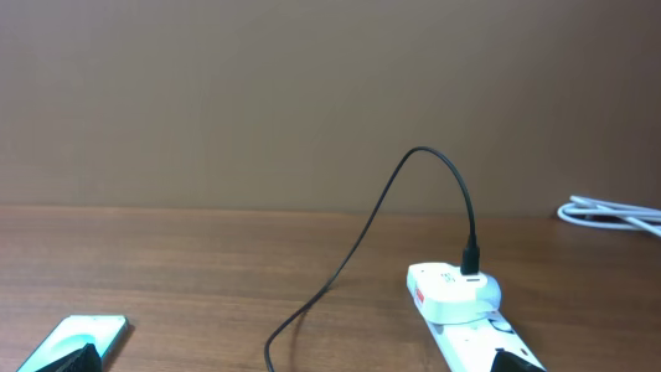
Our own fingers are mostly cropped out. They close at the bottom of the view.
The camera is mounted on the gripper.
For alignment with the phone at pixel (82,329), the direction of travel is left.
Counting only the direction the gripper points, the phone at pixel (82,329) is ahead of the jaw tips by two hundred thirty-four millimetres.
